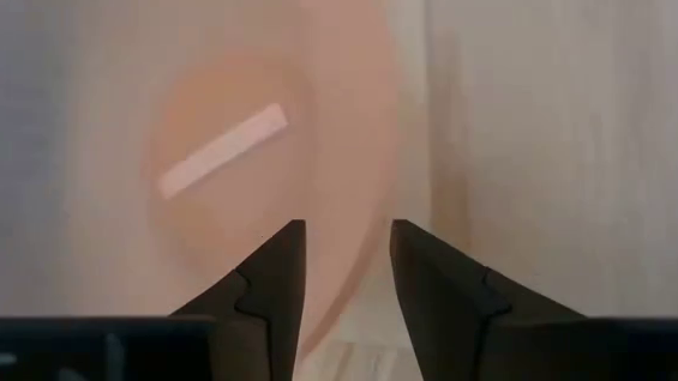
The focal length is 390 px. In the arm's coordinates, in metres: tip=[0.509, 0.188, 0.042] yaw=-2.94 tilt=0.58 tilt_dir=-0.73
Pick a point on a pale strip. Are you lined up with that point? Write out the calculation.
Pale strip: pixel (226, 147)
Going straight down, the gripper lands at: (388, 226)
Offset right in the picture ≈ -0.074 m
Offset up in the picture ≈ 0.034 m
Picture right, in the arm's axes = (cos(yaw), sin(yaw)) = (cos(-2.94), sin(-2.94)) = (-0.980, -0.200)
Picture up, in the arm's axes = (-sin(yaw), cos(yaw)) = (0.200, -0.980)
Move = offset right · picture right + offset up · picture up = -0.074 · (-0.980, -0.200) + 0.034 · (0.200, -0.980) = (0.079, -0.019) m
New position = tip + move = (0.509, 0.188) + (0.079, -0.019) = (0.588, 0.169) m
Distance to move = √(0.079² + (-0.019)²) = 0.081 m
Lined up (within 0.02 m)? 0.081 ≥ 0.02, so no
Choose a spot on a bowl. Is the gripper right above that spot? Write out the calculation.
Bowl: pixel (118, 129)
Going straight down, the gripper lands at: (388, 226)
Offset right in the picture ≈ -0.140 m
Offset up in the picture ≈ 0.046 m
Picture right, in the arm's axes = (cos(yaw), sin(yaw)) = (cos(-2.94), sin(-2.94)) = (-0.980, -0.200)
Picture up, in the arm's axes = (-sin(yaw), cos(yaw)) = (0.200, -0.980)
Move = offset right · picture right + offset up · picture up = -0.140 · (-0.980, -0.200) + 0.046 · (0.200, -0.980) = (0.146, -0.017) m
New position = tip + move = (0.509, 0.188) + (0.146, -0.017) = (0.655, 0.171) m
Distance to move = √(0.146² + (-0.017)²) = 0.147 m
Lined up (within 0.02 m)? 0.147 ≥ 0.02, so no
